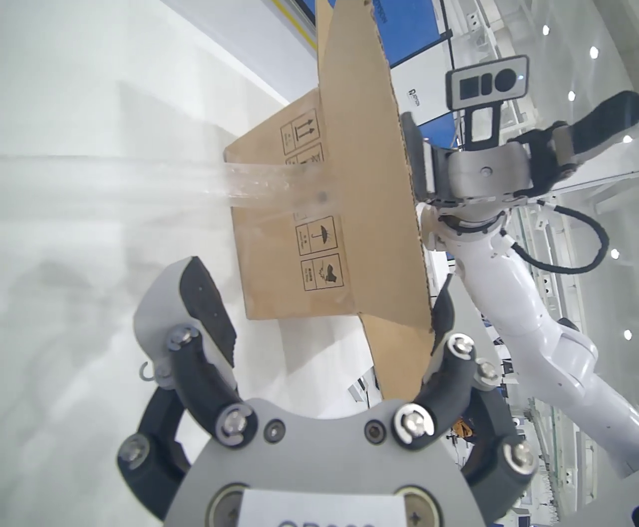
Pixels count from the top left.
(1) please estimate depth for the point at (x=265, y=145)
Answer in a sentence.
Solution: The point at (x=265, y=145) sits about 27.9 cm away.
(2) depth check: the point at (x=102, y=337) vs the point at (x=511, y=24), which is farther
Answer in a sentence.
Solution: That's the point at (x=511, y=24).
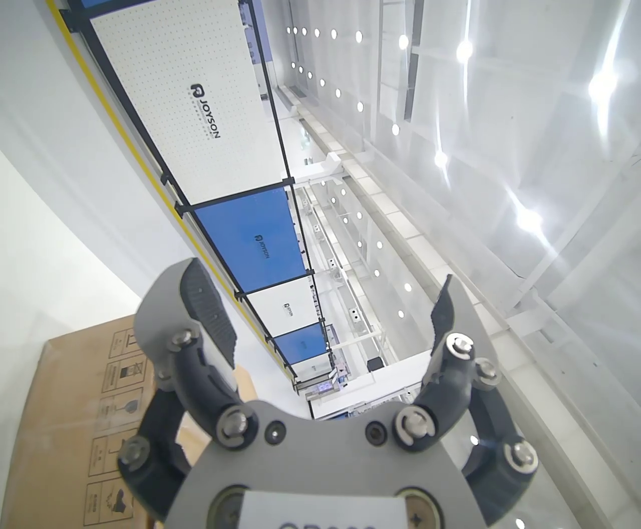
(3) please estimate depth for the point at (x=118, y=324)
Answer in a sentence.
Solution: The point at (x=118, y=324) sits about 28.9 cm away.
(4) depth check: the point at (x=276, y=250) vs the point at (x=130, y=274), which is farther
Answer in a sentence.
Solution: That's the point at (x=276, y=250).
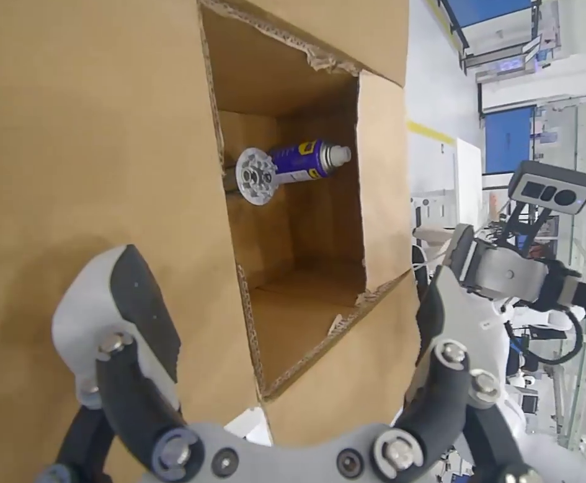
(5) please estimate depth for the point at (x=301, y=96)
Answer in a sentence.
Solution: The point at (x=301, y=96) sits about 32.9 cm away.
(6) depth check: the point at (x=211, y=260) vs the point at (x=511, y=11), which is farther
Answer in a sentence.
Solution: That's the point at (x=511, y=11).
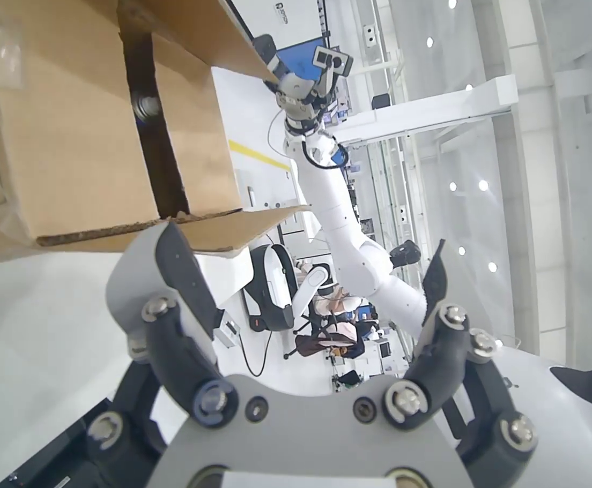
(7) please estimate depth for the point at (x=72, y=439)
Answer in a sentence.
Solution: The point at (x=72, y=439) sits about 28.8 cm away.
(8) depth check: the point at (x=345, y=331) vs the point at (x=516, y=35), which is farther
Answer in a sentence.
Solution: That's the point at (x=516, y=35).
